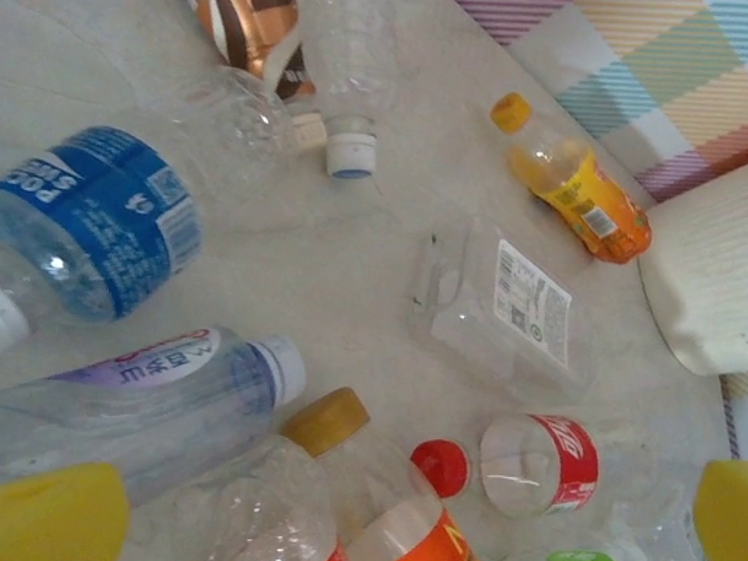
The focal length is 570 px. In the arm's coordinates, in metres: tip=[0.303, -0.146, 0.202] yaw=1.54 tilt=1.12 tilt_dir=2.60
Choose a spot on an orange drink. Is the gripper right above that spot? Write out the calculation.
Orange drink: pixel (573, 196)
Where the gripper would land: (58, 526)
Error right in the image ≈ 0.332 m
Error up in the image ≈ 0.271 m
Image right, in the arm's axes = (cos(yaw), sin(yaw)) = (cos(1.54), sin(1.54)) = (0.031, 1.000)
Image up, in the arm's axes = (-sin(yaw), cos(yaw)) = (-1.000, 0.031)
Move = error right × image right + error up × image up = 0.332 × (0.031, 1.000) + 0.271 × (-1.000, 0.031) = (-0.261, 0.340) m
New position = tip + move = (0.303, -0.146) + (-0.261, 0.340) = (0.042, 0.194) m
Length of the move = √((-0.261)² + 0.340²) = 0.429 m
Lined up (within 0.02 m)? 0.429 ≥ 0.02, so no
